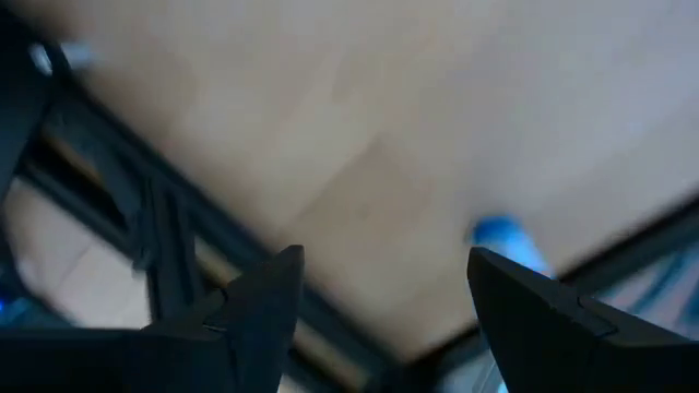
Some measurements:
Operator: Sideways move to line up with the small blue-capped bottle near (502, 231), please. Measure in mm.
Robot: From here, 75 mm right.
Operator: remaining fingertip advance to the small blue-capped bottle near (502, 231)? Measure in mm.
Robot: 85 mm.
